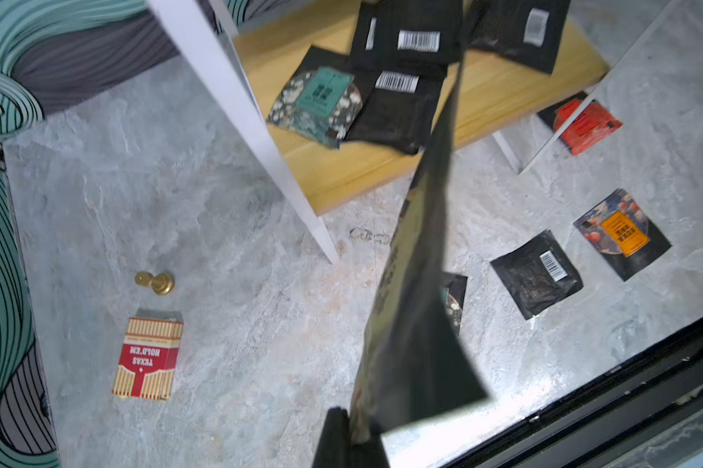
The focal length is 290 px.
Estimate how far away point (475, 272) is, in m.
0.38
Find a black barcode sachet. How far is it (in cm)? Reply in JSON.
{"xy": [401, 82], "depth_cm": 25.4}
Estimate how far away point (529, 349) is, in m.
0.35
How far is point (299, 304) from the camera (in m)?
0.39
